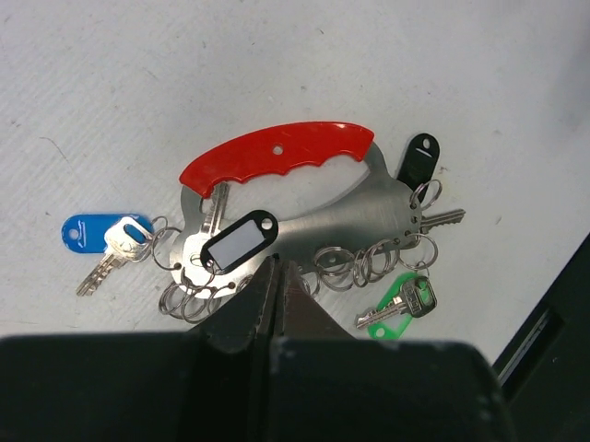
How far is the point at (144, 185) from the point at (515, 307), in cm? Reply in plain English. Around 25 centimeters, point to point.
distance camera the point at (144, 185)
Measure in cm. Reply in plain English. The camera is 21 centimeters from the point at (144, 185).
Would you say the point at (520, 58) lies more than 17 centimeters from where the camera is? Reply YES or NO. YES
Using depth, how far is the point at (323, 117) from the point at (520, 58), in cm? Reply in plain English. Just about 14 centimeters.
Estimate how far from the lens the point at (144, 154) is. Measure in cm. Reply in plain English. Maybe 21 centimeters.
